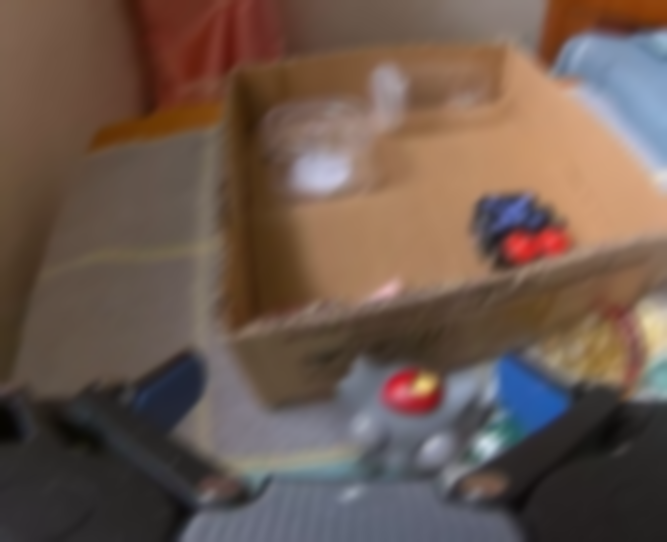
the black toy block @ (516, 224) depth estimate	0.24 metres.
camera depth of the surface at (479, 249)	0.27 metres.
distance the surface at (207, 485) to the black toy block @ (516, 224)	0.23 metres.
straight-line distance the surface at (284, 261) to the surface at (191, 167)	0.14 metres.
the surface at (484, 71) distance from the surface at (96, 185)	0.36 metres.
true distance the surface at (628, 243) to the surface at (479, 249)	0.10 metres.
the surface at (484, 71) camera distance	0.36 metres.
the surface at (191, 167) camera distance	0.35 metres.
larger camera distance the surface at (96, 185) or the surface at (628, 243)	The surface at (96, 185).
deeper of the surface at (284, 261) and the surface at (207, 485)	The surface at (284, 261).
